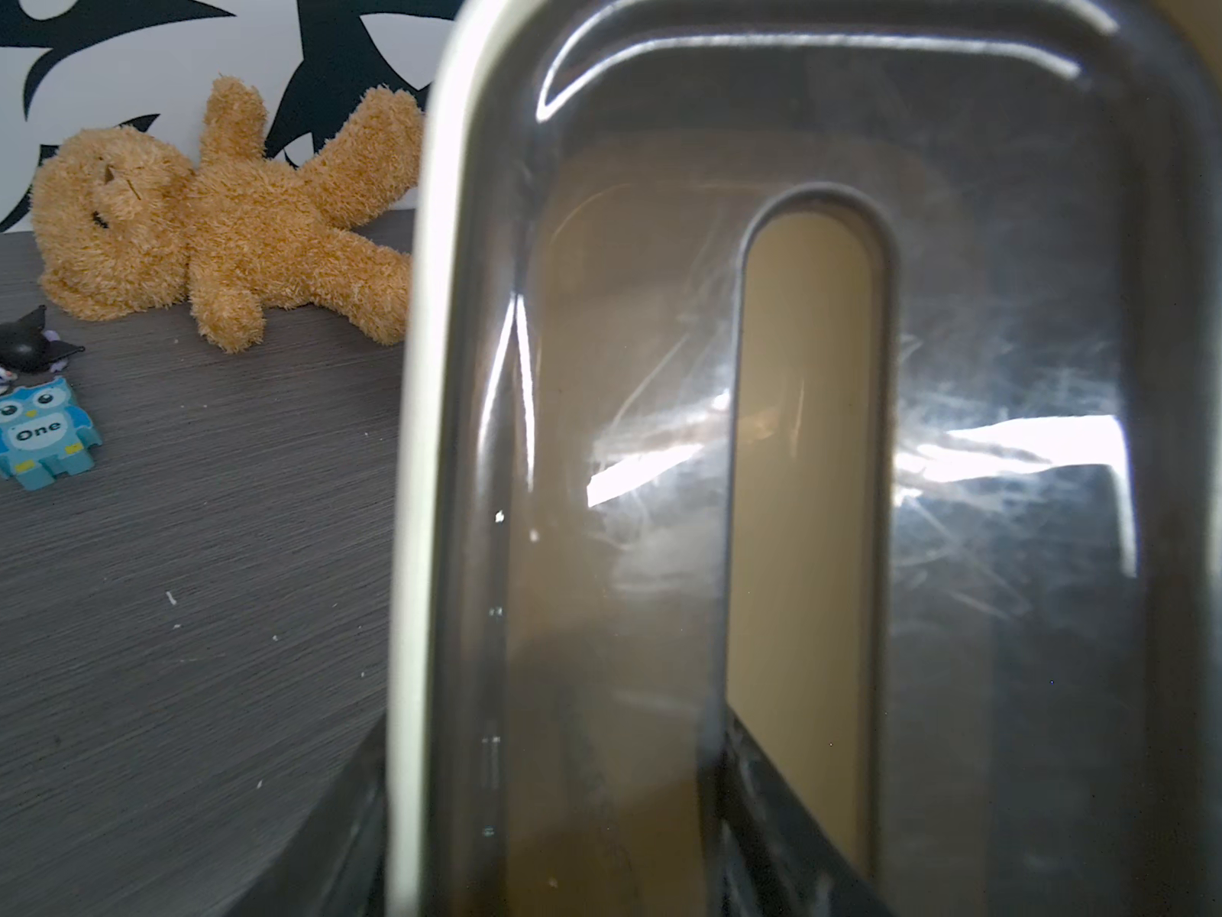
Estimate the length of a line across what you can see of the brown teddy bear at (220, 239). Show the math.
Real size: about 21.1 cm
Opposite edges: (214, 342), (232, 78)
Size in the image = sqrt((232 - 214)^2 + (342 - 78)^2) = 265 px
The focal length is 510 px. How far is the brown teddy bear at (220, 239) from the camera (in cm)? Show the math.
Distance from the camera = focal length * real size / size in the image = 510 * 21.1 / 265 = 40.6 cm
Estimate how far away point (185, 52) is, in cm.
44.7
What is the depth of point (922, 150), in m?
0.084
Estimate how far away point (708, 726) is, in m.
0.085
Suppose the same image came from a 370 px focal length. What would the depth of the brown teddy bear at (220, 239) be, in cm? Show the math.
Distance from the camera = focal length * real size / size in the image = 370 * 21.1 / 265 = 29.5 cm
